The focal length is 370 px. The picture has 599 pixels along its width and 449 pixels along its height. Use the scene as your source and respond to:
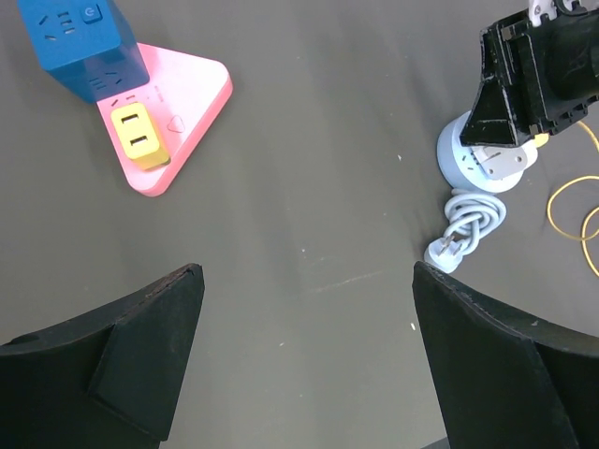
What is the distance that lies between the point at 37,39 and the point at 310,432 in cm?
39.2

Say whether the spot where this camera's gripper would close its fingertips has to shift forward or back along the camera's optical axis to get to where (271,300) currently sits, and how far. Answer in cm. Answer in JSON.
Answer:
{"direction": "forward", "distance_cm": 20.5}

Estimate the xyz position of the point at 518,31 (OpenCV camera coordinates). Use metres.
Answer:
(0.161, -0.145, 0.271)

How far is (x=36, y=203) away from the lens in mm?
316

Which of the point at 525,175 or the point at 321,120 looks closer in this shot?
the point at 321,120

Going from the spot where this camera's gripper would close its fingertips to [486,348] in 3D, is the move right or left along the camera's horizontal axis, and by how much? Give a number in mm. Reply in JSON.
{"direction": "right", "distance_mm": 43}

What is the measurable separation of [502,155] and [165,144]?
344 mm

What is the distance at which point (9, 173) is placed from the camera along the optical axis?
315mm

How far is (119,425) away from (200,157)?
30.2 cm

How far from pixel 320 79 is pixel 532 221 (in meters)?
0.31

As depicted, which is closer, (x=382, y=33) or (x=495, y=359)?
(x=495, y=359)

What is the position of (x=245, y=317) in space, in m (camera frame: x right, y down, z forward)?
(-0.055, 0.087, 0.346)

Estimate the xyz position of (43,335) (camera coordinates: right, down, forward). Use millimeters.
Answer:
(-57, 24, 79)

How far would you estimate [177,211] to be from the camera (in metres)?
0.34

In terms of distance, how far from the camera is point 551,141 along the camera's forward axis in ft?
1.57

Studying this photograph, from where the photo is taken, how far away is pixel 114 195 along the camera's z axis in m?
0.33

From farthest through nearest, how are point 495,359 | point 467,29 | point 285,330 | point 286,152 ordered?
1. point 467,29
2. point 286,152
3. point 285,330
4. point 495,359

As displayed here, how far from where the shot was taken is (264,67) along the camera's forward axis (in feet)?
1.28

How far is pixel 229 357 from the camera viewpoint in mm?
336

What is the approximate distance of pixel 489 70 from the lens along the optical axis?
306mm

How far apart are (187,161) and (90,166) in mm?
86

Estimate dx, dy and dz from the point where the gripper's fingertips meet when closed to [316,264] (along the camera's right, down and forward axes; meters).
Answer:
(0.012, 0.021, 0.222)

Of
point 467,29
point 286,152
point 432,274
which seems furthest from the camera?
point 467,29

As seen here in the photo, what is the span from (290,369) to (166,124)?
0.25m

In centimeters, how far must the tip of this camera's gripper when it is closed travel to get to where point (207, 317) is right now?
21.9

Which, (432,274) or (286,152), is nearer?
(432,274)

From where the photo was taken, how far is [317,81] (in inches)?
15.93
